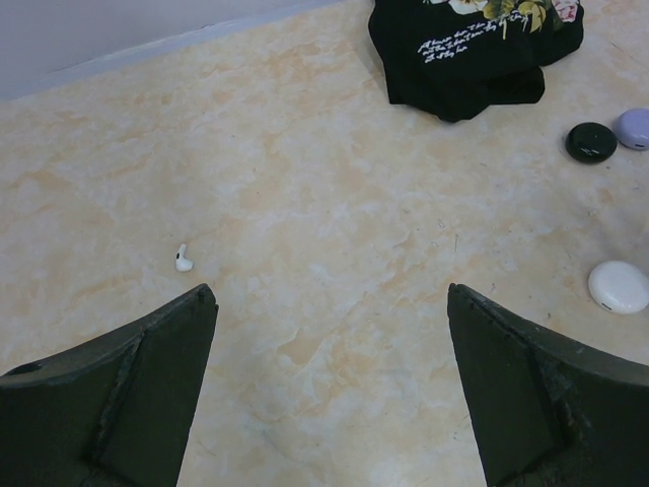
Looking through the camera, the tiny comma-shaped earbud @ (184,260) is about 40.0 cm away.
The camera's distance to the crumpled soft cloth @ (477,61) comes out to 42.2 cm.
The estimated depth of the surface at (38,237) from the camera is 43.5 cm.
